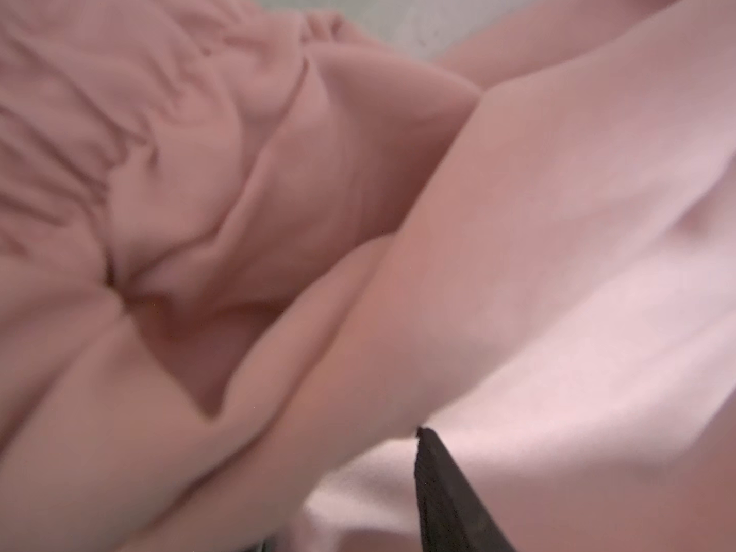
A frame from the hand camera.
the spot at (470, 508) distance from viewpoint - 7.1 centimeters
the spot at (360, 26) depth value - 8.7 centimeters
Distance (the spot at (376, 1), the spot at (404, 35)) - 1.1 centimeters
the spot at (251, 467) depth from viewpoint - 8.1 centimeters
